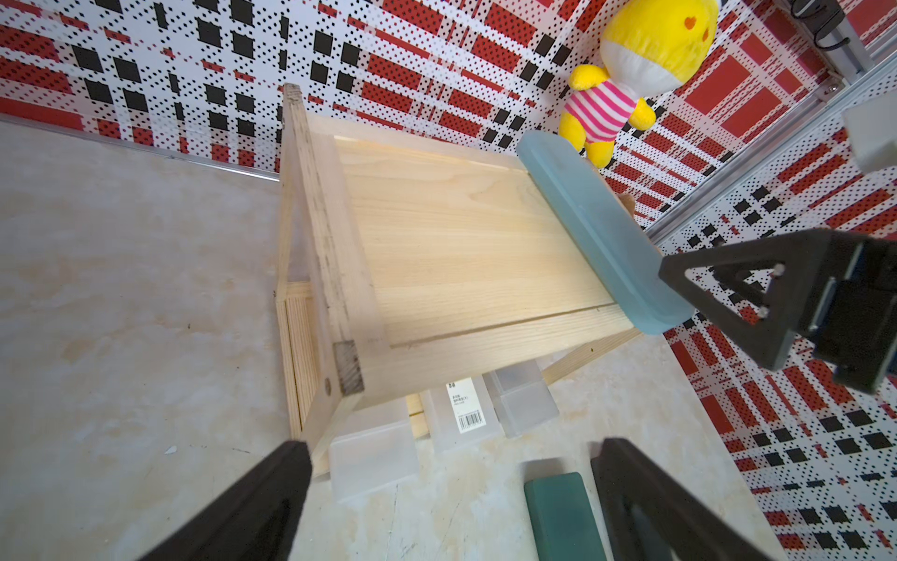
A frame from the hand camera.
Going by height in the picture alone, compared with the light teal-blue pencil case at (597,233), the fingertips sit lower.
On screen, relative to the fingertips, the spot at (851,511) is lower.
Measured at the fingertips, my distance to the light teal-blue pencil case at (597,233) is 23cm.
